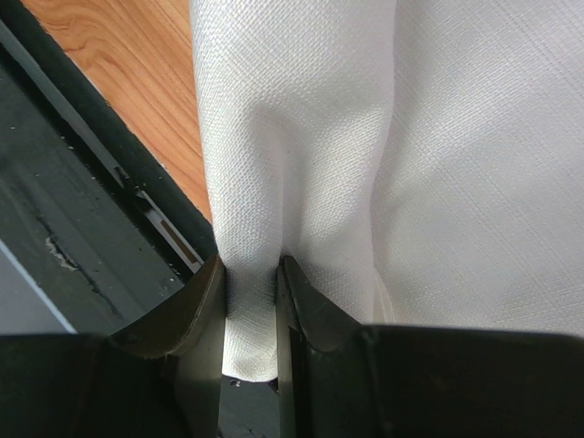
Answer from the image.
For this photo, is the point at (81, 395) or the napkin near (414, 137) closer to the camera? The point at (81, 395).
Please compute the straight-line distance between the napkin near (414, 137) and the point at (423, 136). 3 mm.
please estimate depth for the point at (423, 136) 126 mm.
Estimate the camera's range to the point at (212, 323). 114 mm.
Which of these is closer to the viewer: the point at (428, 83) or the point at (92, 211)? The point at (428, 83).
The point at (312, 209) is how far from the camera? 134 mm.
Say how far the point at (312, 209) is from the point at (92, 211). 137 mm.
Depth to the point at (493, 132), please. 120 mm.
